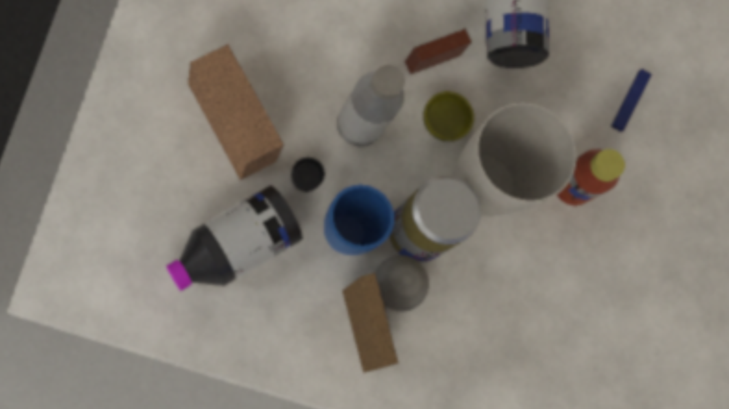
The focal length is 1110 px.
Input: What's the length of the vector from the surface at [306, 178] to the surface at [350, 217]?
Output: 6.1 centimeters
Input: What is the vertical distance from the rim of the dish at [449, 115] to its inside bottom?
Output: 1.5 centimeters
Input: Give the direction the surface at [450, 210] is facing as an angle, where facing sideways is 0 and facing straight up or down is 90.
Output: 90°
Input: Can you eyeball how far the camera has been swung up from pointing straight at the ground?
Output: 16°
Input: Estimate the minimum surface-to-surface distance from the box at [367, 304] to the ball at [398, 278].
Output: 1.3 centimeters
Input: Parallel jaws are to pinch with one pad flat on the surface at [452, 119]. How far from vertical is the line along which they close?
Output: 1°
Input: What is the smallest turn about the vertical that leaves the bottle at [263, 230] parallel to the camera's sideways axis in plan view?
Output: 32°
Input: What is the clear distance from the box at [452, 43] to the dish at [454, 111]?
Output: 3.3 centimeters
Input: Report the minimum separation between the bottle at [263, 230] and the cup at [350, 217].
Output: 2.2 centimeters
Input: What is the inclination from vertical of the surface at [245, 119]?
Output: 90°
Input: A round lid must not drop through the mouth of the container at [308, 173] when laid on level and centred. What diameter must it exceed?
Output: 3.2 centimeters
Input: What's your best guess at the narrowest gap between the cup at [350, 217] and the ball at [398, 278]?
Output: 1.9 centimeters
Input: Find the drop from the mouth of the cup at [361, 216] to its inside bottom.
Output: 8.7 centimeters
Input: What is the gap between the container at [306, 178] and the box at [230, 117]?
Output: 1.8 centimeters
